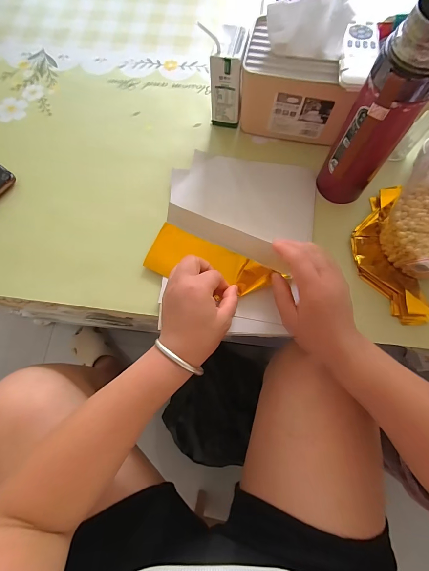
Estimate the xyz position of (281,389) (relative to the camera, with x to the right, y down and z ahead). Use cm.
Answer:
(9.1, 14.0, 38.4)

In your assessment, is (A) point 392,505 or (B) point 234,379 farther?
(B) point 234,379

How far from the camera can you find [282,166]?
0.437m

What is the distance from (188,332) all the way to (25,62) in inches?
23.77

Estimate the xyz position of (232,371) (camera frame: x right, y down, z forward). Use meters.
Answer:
(0.045, 0.210, 0.695)

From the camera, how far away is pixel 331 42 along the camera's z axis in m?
0.355

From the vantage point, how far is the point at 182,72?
50.6 centimetres

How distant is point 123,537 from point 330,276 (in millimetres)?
417

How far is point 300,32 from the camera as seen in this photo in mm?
365

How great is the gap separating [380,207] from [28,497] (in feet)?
1.688

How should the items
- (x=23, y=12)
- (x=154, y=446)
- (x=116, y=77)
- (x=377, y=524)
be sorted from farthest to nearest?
(x=154, y=446) → (x=23, y=12) → (x=116, y=77) → (x=377, y=524)

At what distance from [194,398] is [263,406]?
0.257m

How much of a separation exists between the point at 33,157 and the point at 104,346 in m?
0.517

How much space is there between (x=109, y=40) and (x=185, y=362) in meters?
0.618

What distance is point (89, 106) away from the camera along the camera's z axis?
1.603ft

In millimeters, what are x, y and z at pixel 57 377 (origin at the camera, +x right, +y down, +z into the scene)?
(-218, 127, 394)

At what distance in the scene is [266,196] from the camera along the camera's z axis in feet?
1.383

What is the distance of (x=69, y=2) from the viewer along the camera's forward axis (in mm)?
575

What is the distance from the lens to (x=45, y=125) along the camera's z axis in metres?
0.479

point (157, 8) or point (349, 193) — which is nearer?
point (349, 193)

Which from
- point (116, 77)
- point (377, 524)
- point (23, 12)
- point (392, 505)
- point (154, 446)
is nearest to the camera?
point (377, 524)

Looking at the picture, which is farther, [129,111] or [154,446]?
[154,446]

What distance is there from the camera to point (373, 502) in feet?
1.098
